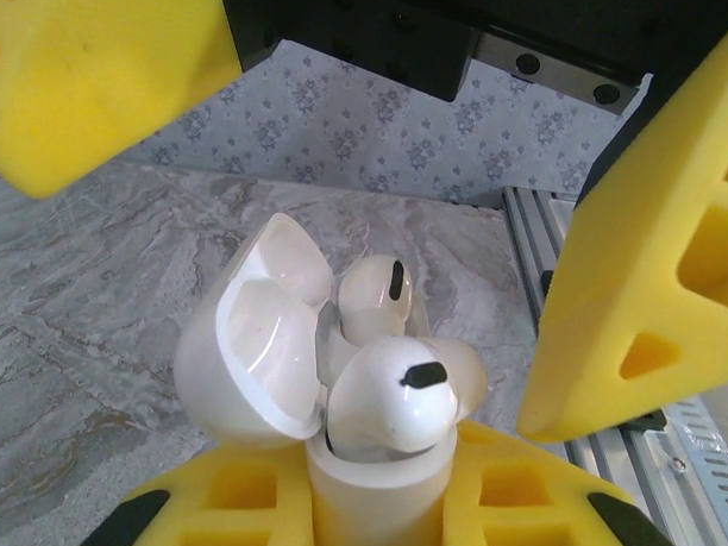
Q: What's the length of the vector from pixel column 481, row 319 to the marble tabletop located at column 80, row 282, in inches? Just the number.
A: 15.9
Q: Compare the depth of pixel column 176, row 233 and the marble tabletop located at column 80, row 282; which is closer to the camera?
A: marble tabletop located at column 80, row 282
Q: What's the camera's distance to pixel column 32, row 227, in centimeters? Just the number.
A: 51.6
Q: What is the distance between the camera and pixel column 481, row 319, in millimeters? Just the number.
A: 479
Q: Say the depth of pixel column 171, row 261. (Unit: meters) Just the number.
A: 0.497
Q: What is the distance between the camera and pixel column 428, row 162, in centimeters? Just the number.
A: 67.2
